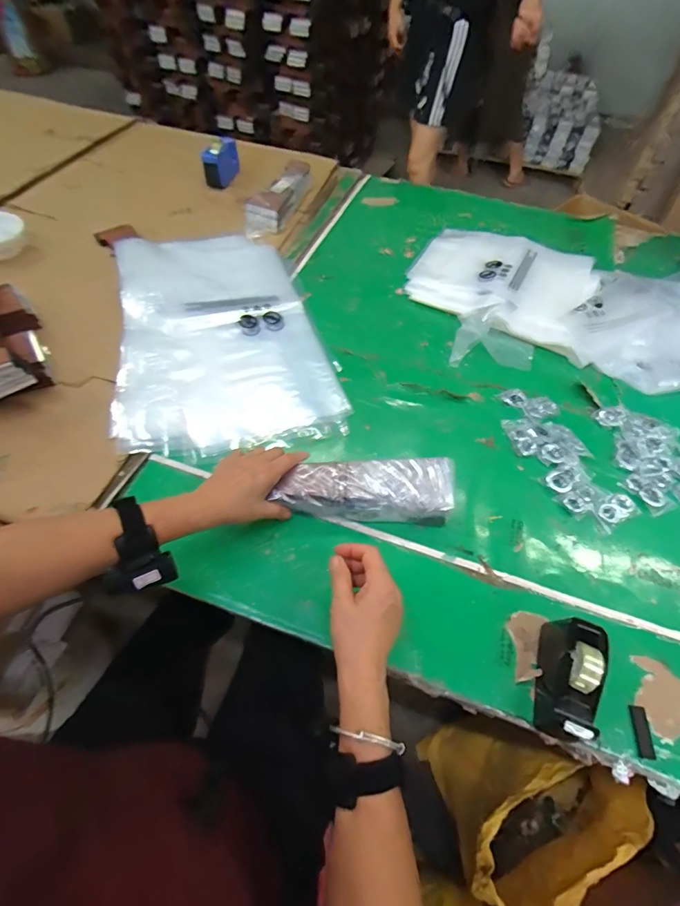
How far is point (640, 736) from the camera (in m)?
0.440
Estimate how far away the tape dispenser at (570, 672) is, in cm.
43.8
